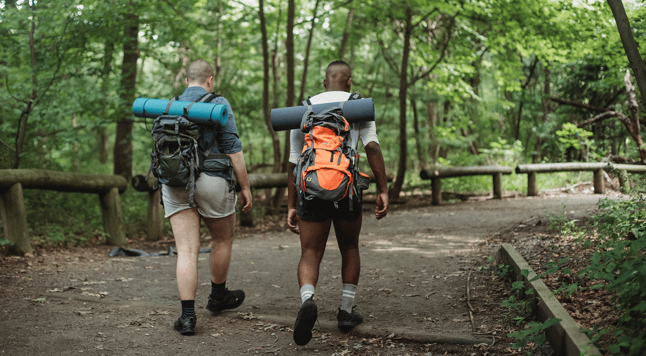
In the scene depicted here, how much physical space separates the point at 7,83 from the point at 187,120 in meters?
5.31

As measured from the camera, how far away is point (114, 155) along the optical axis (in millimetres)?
11085

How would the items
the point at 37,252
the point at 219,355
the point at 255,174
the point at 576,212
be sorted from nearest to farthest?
1. the point at 219,355
2. the point at 37,252
3. the point at 576,212
4. the point at 255,174

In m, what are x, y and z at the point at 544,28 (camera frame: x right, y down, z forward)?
(4.65, -3.13, 10.27)

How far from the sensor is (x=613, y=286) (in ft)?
8.33

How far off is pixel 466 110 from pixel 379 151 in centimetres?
1463

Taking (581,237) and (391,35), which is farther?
(391,35)

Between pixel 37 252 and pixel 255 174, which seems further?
pixel 255 174

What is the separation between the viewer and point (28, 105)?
22.6ft

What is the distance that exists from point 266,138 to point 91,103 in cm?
1014

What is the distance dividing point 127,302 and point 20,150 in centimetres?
399

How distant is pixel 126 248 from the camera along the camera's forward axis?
7.08 meters

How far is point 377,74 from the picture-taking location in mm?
15929

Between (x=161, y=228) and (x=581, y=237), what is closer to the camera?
(x=581, y=237)

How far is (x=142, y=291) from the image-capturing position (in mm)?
4897

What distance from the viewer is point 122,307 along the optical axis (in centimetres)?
423

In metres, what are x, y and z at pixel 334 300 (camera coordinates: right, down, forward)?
(0.10, 1.13, 4.53)

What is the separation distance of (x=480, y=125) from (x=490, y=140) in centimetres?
127

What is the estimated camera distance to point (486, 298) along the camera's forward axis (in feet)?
13.3

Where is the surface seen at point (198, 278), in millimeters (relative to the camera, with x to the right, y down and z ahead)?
(-1415, 1148, 5569)

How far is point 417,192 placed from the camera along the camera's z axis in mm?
15203

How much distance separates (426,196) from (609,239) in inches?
391

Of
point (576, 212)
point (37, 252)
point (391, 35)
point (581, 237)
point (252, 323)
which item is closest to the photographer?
point (252, 323)
